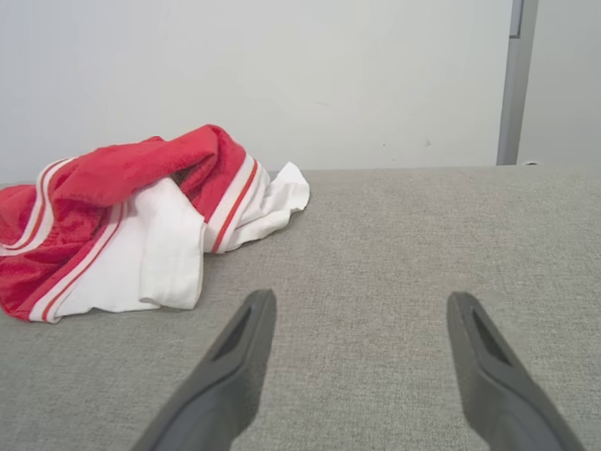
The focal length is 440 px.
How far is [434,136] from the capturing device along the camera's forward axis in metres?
0.622

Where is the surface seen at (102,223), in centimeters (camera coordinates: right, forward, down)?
(-14.0, 33.3, -0.2)

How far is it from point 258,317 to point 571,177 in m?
0.377

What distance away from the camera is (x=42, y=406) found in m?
0.234

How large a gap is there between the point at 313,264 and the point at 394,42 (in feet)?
1.316

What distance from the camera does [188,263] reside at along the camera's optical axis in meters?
0.271

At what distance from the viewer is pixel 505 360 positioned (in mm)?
82

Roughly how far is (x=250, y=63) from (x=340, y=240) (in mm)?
396

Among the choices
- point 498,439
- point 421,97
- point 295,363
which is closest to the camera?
point 498,439

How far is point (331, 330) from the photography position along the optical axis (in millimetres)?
242

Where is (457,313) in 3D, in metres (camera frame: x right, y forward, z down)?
(0.035, 0.096, 0.020)

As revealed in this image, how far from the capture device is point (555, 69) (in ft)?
1.813

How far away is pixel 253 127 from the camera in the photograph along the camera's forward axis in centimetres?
66.7

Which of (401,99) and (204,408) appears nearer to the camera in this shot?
(204,408)

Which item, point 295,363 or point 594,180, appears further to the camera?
point 594,180

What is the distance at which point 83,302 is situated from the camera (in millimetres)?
285
